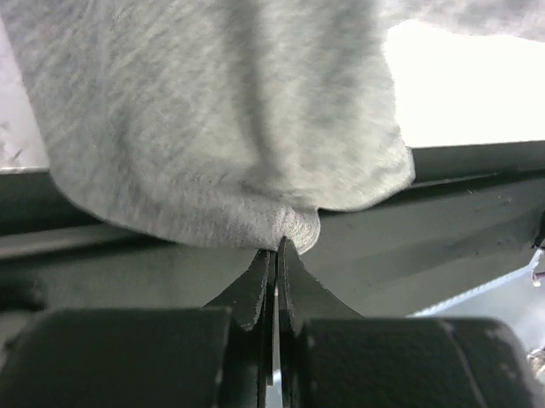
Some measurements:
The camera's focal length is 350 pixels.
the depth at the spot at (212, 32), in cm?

About 10.3 centimetres.

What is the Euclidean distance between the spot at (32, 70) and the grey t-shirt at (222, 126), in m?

Around 0.054 metres.

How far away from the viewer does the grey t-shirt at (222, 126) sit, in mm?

Depth: 118 millimetres.

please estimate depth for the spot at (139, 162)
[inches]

I'd say 4.4 inches.

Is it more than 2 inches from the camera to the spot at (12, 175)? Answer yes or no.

yes

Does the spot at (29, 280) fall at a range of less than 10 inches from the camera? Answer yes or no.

yes

